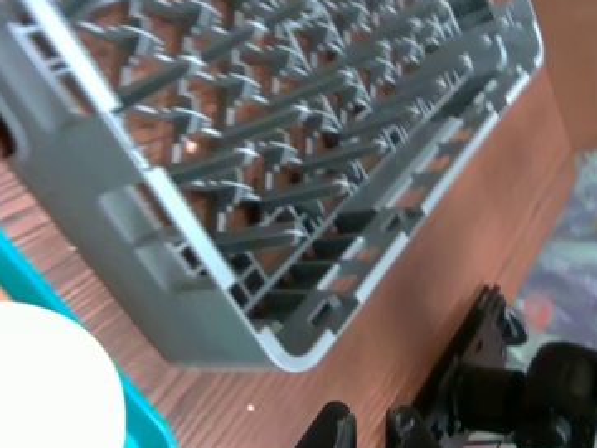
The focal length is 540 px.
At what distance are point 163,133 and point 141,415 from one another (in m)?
0.170

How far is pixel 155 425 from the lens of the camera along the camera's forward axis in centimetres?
31.8

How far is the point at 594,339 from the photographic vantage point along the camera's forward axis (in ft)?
3.284

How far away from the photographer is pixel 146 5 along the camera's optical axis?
35.3cm

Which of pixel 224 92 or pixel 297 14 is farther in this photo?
pixel 297 14

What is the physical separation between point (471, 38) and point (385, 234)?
0.962 feet

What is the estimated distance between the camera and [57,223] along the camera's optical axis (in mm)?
315

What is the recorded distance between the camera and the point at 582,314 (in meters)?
0.987

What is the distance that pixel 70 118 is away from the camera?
0.851ft

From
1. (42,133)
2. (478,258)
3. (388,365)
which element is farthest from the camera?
(478,258)

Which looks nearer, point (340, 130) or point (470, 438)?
point (340, 130)

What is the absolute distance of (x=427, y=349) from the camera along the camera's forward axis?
1.717 ft

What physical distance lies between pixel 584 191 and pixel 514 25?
0.424m

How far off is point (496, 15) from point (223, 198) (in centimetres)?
39.3

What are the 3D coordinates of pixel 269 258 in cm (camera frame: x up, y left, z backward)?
(-2.5, 2.0, -40.5)

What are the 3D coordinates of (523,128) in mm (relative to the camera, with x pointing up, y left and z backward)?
(133, -313, -718)

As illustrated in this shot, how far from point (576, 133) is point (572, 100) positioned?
56 mm

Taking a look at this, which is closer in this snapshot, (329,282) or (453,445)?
(329,282)

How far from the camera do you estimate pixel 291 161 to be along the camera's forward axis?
414 mm

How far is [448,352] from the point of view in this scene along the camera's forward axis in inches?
21.26

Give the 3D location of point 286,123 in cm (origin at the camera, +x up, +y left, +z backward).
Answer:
(6.0, 0.6, -32.9)

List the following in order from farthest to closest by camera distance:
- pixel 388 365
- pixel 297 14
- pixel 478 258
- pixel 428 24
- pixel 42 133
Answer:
pixel 478 258, pixel 428 24, pixel 388 365, pixel 297 14, pixel 42 133

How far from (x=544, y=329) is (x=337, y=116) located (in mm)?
831
